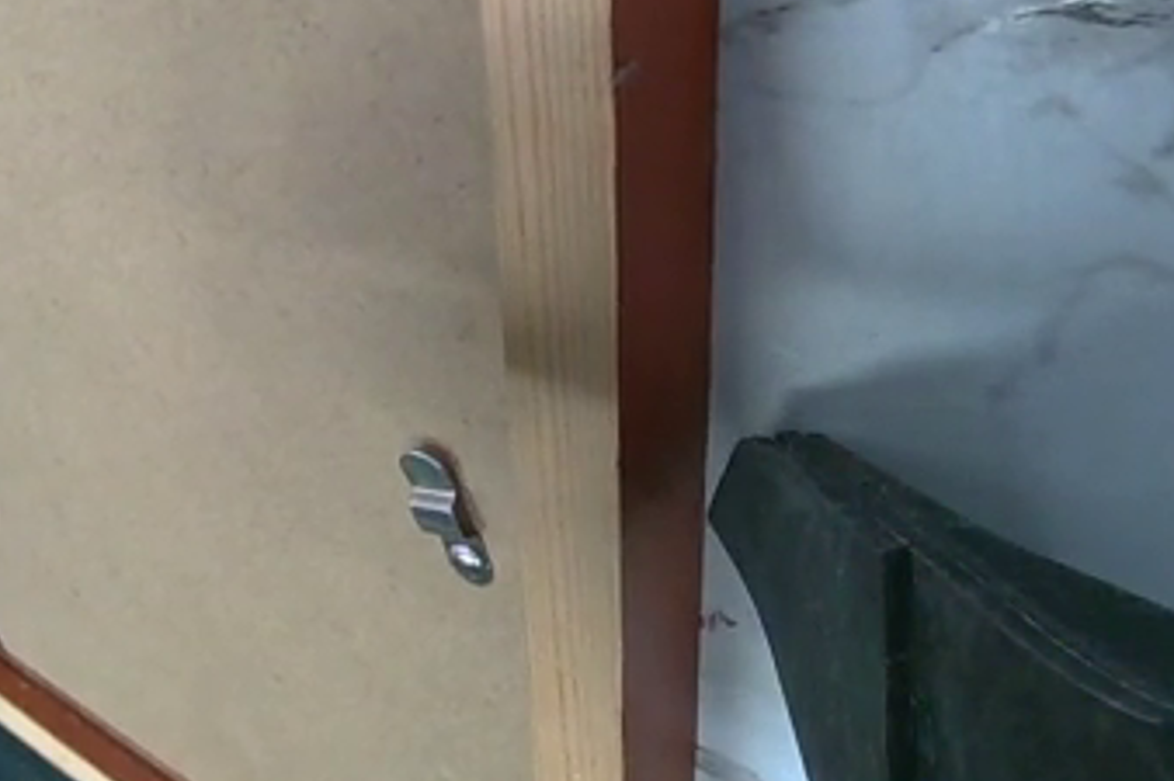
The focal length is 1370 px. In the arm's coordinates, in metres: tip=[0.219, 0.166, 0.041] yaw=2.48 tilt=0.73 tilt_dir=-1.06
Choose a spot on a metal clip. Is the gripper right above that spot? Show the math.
Metal clip: pixel (439, 505)
Where the gripper would land: (494, 363)
Offset right in the picture ≈ -0.008 m
Offset up in the picture ≈ -0.028 m
Picture right, in the arm's axes = (cos(yaw), sin(yaw)) = (cos(2.48), sin(2.48)) = (-0.789, 0.614)
Picture up, in the arm's axes = (-sin(yaw), cos(yaw)) = (-0.614, -0.789)
Move = offset right × picture right + offset up × picture up = -0.008 × (-0.789, 0.614) + (-0.028) × (-0.614, -0.789) = (0.024, 0.017) m
Target = tip + move = (0.219, 0.166) + (0.024, 0.017) = (0.243, 0.183) m
Distance to move = √(0.024² + 0.017²) = 0.029 m
Lined up (within 0.02 m)? 0.029 ≥ 0.02, so no
